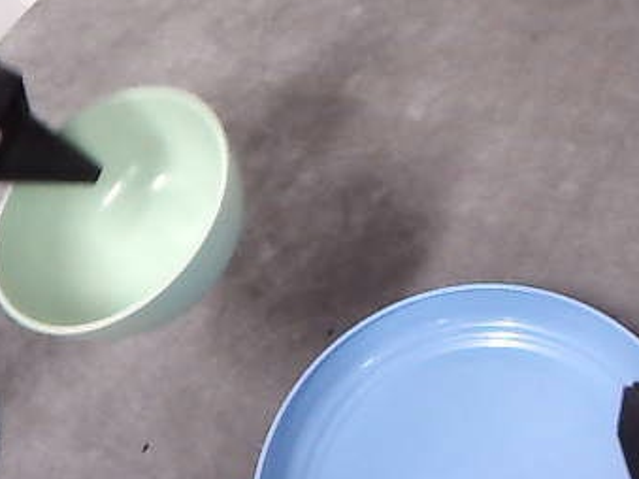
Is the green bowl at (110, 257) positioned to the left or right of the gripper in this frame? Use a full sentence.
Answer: Aligning the TCP with the green bowl requires a shift to the left.
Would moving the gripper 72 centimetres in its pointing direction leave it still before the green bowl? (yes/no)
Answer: no
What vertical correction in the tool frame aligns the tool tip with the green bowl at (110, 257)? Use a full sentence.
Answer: The gripper's vertical error to the green bowl at (110, 257), expressed in its own frame, is 11.8 centimetres down.
